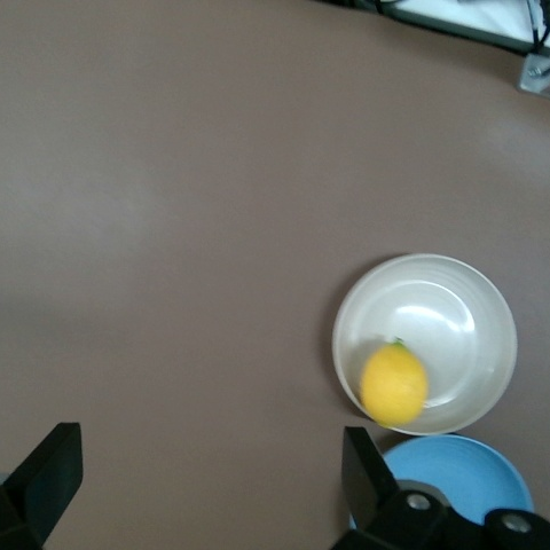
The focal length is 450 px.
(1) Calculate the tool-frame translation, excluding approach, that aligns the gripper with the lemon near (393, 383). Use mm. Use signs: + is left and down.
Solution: (-164, 67)
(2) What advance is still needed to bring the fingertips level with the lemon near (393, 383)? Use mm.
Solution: 279
